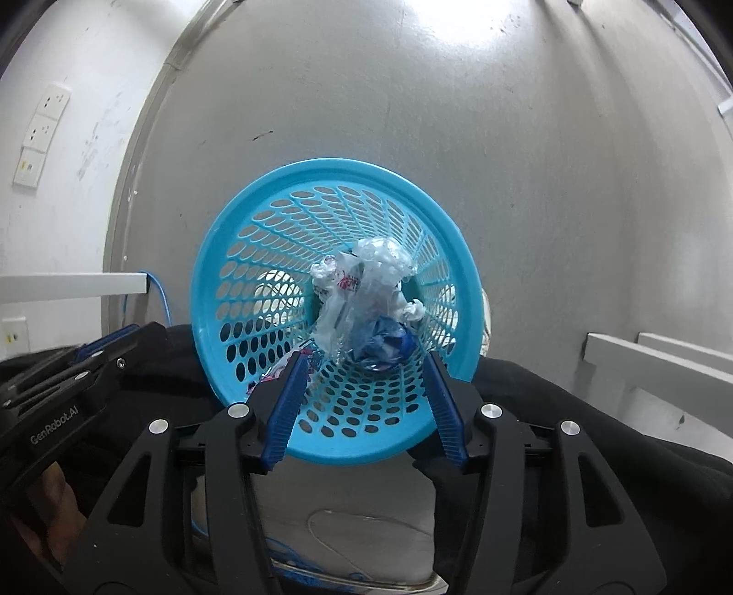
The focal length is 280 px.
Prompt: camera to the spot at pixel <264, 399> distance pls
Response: 8.5 centimetres

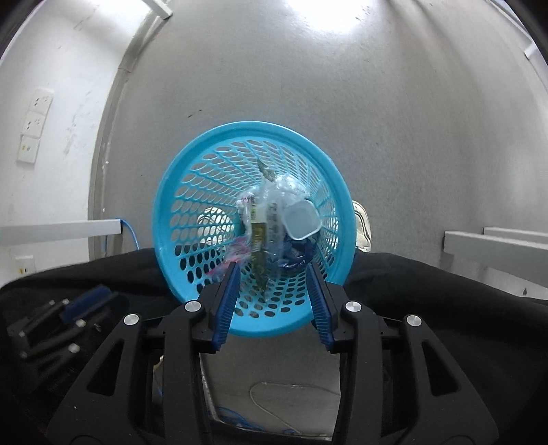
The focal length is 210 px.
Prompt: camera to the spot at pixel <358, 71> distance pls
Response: 43.3 centimetres

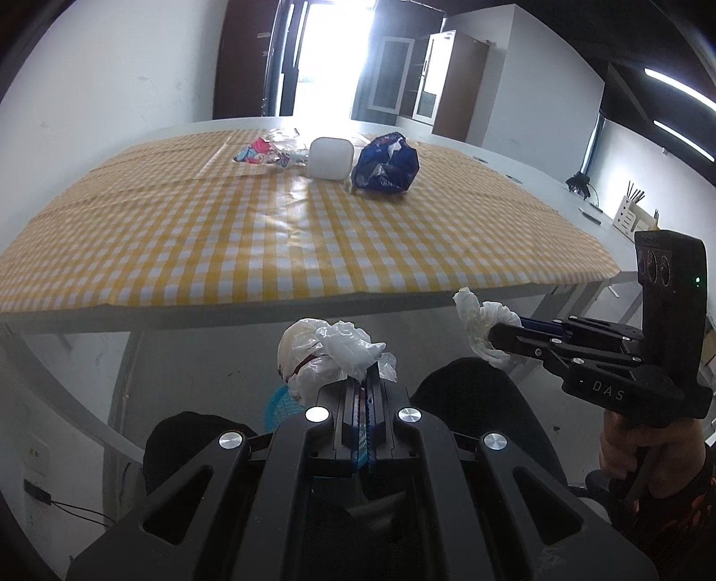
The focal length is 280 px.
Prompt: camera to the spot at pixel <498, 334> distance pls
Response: 17.2 centimetres

